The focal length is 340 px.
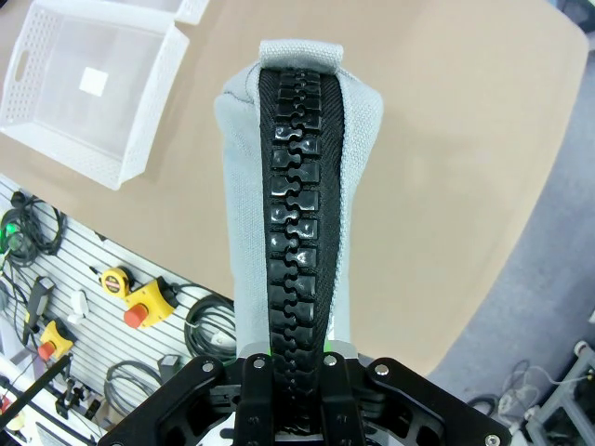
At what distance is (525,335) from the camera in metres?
1.386

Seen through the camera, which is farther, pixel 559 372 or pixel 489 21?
pixel 559 372

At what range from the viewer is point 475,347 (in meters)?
1.429

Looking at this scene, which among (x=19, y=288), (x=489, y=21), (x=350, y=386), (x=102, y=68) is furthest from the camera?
(x=19, y=288)

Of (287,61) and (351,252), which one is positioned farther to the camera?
(351,252)

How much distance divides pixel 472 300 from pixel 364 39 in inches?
15.02

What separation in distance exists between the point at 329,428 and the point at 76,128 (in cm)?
53.4

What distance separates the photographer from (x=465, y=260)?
1.384 feet

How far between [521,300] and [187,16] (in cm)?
166.7

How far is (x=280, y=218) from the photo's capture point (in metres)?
0.093

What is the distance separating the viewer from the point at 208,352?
63.7 cm

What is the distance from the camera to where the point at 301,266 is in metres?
0.094

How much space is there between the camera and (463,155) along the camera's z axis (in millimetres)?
384

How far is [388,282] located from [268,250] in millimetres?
375

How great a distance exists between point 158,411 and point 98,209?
1.548ft

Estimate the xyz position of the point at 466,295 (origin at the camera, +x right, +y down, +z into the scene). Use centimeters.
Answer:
(24.0, 9.3, 43.6)

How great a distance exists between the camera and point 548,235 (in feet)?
4.074

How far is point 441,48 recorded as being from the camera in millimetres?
350

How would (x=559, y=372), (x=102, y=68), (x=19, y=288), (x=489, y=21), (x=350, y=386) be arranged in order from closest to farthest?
(x=350, y=386)
(x=489, y=21)
(x=102, y=68)
(x=19, y=288)
(x=559, y=372)

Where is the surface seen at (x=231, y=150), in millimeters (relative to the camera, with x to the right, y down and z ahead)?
(-27, -33, 134)

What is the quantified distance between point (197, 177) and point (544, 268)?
5.130 feet

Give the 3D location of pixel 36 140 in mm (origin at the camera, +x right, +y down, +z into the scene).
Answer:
(-382, -131, 377)

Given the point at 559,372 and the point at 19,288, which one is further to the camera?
the point at 559,372
